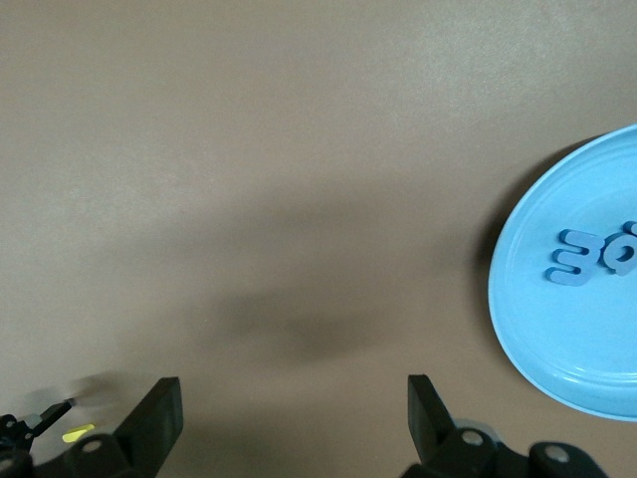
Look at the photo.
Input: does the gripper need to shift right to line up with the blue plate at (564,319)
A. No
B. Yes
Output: B.
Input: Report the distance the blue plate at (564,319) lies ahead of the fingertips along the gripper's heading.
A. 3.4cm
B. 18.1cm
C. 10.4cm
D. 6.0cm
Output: C.
